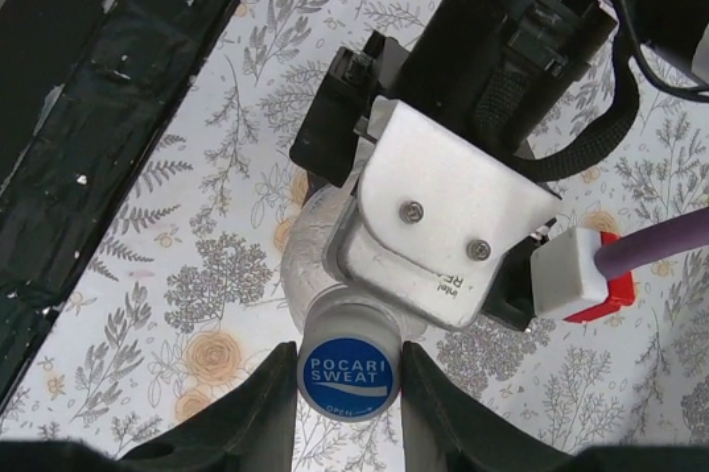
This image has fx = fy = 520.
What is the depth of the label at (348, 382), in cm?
13.8
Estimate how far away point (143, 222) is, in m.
0.367
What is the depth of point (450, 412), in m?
0.093
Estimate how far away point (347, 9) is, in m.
0.382
